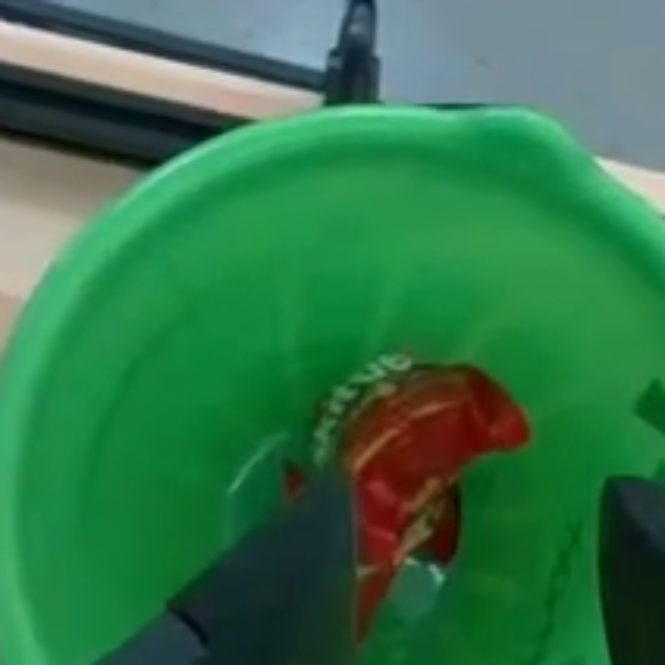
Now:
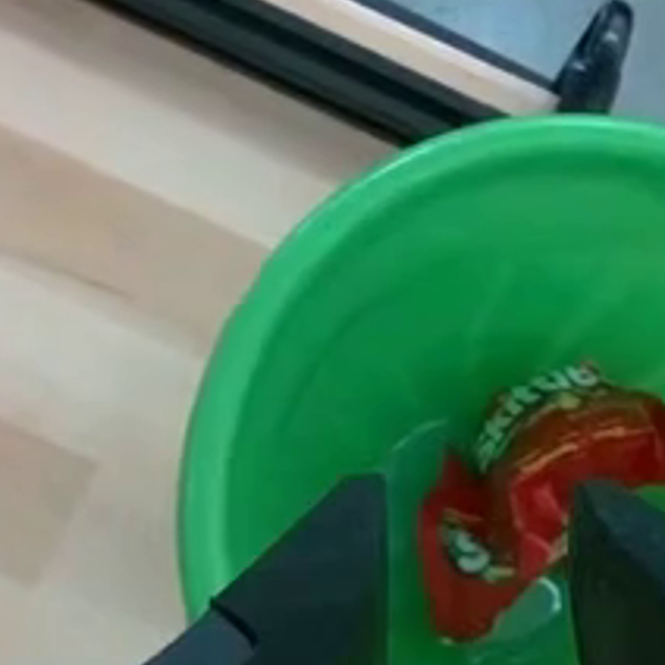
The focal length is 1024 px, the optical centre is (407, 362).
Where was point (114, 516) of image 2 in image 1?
out of view
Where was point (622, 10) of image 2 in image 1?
[366, 0]
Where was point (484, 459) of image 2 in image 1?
[320, 464]
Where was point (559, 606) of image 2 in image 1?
[432, 592]
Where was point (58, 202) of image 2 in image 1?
out of view
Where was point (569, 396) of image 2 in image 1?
[385, 385]
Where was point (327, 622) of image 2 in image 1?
on the gripper
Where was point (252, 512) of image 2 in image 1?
[65, 577]
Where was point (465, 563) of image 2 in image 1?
hidden
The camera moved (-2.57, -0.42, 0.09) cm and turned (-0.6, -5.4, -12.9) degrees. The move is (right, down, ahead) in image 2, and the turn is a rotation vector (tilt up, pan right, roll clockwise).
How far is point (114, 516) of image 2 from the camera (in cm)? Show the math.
In image 1: out of view, so can't triangulate
Depth ≈ 32.2 cm
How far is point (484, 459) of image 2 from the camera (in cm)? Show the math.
In image 1: (320, 464)
Lens distortion: small
Without the rotation = (320, 464) rotated by (0.6, 5.4, 12.9) degrees = (397, 442)
Parallax in x = 397 - 484 = -87 px
Pixels from centre = 397 - 407 = -10 px
Depth = (focal length × move right - pixels from centre × move ahead) / parallax = (1024 × (-2.57) - (-10) × 0.09) / (-87) = (-2631.68 - (-0.9)) / (-87) = -2630.78 / (-87) = 30.2 cm
